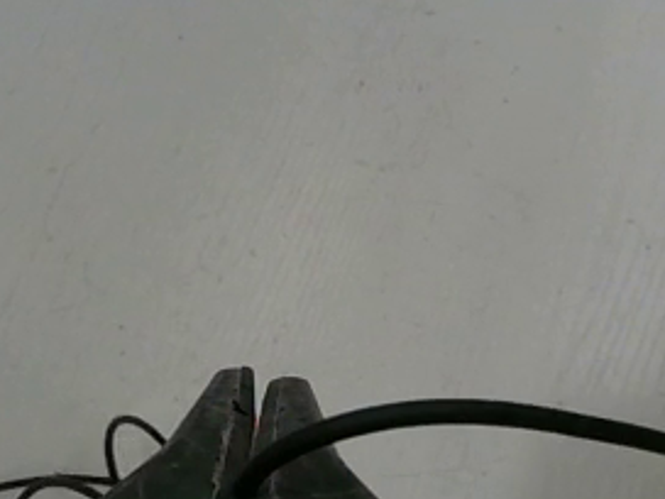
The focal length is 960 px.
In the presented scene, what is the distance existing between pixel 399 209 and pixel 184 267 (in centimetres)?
7.8

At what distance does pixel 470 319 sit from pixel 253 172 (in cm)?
9.1

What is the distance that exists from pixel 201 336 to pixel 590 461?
0.443 ft

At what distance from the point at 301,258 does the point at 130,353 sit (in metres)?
0.066

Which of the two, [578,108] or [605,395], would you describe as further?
[578,108]

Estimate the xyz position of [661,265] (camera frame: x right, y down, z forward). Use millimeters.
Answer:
(114, 6, 338)

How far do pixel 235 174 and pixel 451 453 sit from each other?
12.1 centimetres

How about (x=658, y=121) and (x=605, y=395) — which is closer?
(x=605, y=395)

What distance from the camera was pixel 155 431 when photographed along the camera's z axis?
0.301m

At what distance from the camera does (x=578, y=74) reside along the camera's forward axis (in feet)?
1.178

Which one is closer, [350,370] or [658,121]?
[350,370]

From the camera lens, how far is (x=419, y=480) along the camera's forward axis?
0.310 metres

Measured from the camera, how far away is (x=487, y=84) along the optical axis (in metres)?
0.356

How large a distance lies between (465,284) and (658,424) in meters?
0.079

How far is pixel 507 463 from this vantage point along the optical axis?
1.030 feet

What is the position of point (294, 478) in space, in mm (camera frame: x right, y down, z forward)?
(-4, 24, 99)

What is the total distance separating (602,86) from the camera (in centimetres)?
35.8

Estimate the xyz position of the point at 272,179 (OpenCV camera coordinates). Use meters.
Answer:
(-0.021, -0.024, 0.340)

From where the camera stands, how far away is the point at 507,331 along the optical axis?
328 millimetres

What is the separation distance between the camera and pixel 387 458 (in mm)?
312

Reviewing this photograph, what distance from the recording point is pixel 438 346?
0.325 metres
